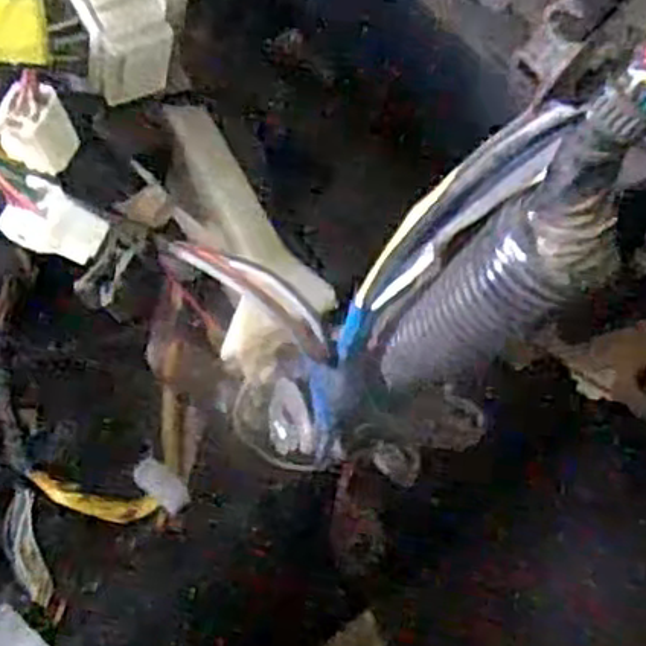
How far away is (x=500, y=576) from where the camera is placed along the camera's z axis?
0.587 meters

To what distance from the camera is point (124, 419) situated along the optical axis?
60.6cm

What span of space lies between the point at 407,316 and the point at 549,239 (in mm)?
57

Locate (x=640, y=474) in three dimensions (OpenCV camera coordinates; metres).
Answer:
(0.165, 0.079, 0.543)

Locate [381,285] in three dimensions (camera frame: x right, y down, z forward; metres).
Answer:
(0.014, -0.009, 0.239)

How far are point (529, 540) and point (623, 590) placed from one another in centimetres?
5.8

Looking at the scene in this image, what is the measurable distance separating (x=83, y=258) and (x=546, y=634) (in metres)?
0.399

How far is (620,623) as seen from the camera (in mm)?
540

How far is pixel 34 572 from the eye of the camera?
1.723ft

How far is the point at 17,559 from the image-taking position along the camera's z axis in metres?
0.523

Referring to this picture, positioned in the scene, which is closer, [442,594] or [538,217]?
[538,217]

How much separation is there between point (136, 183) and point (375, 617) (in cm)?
36.4

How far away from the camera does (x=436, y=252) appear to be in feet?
0.754

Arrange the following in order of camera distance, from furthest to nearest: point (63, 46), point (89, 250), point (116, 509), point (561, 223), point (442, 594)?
1. point (442, 594)
2. point (116, 509)
3. point (63, 46)
4. point (89, 250)
5. point (561, 223)

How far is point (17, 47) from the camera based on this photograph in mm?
228

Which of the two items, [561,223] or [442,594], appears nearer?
[561,223]

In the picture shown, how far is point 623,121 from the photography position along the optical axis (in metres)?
0.176

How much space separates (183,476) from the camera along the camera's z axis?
0.548m

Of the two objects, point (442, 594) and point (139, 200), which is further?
point (442, 594)

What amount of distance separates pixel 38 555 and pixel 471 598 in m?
0.246

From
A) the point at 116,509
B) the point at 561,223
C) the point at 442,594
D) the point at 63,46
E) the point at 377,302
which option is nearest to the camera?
the point at 561,223

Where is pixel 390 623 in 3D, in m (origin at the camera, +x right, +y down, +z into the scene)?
(0.040, 0.180, 0.615)

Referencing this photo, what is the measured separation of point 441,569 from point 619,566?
10.9 cm
